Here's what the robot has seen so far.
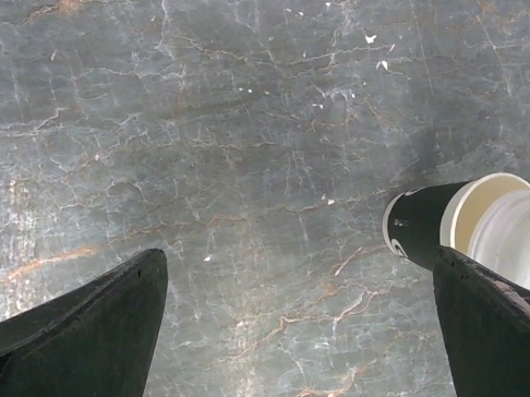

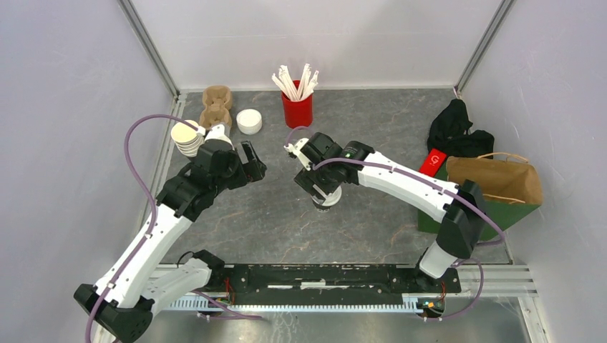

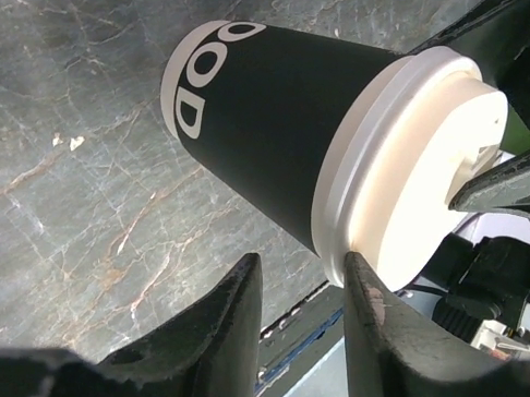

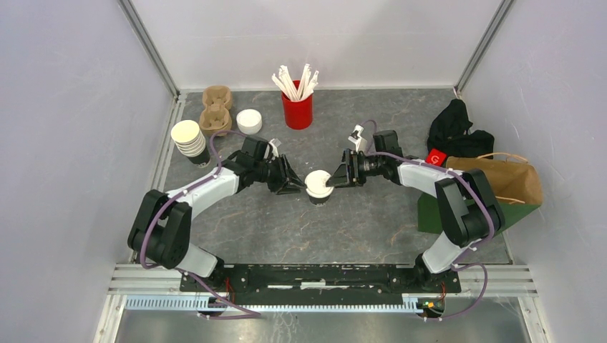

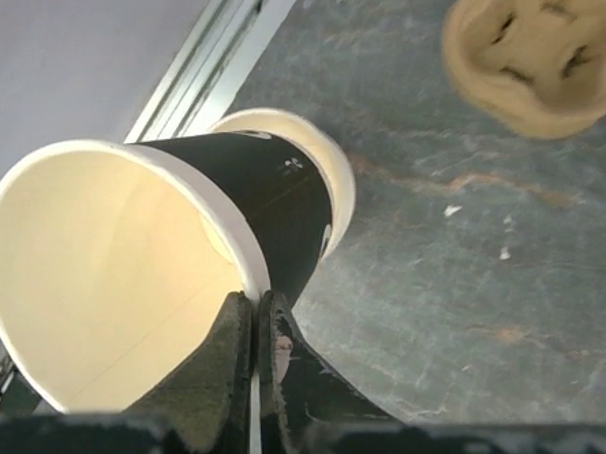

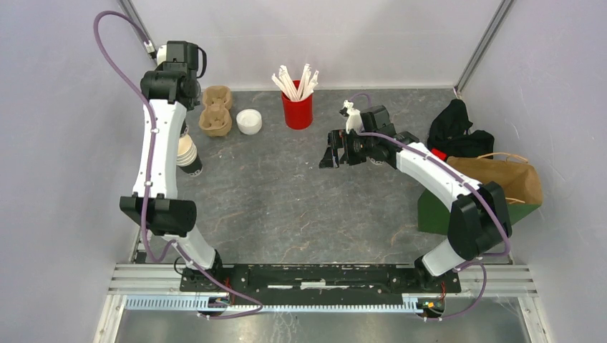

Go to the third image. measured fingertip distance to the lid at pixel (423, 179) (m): 0.05
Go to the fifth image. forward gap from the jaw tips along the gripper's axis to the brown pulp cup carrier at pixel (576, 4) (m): 0.25
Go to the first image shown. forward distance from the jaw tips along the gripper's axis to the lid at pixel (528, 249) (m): 0.09
